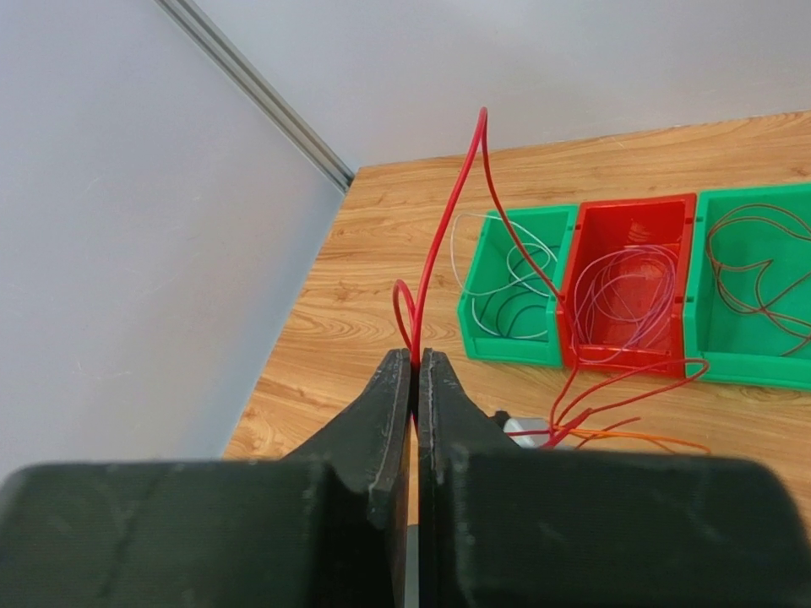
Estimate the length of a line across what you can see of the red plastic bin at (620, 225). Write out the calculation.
Actual size ~ 18.3 cm
Edge pixels: (617, 370), (631, 199)
Size in pixels = sqrt((631 - 617)**2 + (370 - 199)**2) = 172 px
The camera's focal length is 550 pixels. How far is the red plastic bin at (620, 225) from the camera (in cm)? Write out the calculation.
Depth = focal length * actual size / size in pixels = 550 * 18.3 / 172 = 58.5 cm
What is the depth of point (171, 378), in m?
0.824
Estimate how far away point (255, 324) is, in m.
0.934
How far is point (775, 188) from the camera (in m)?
0.499
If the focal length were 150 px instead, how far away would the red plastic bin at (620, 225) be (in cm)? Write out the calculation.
Depth = focal length * actual size / size in pixels = 150 * 18.3 / 172 = 16.0 cm
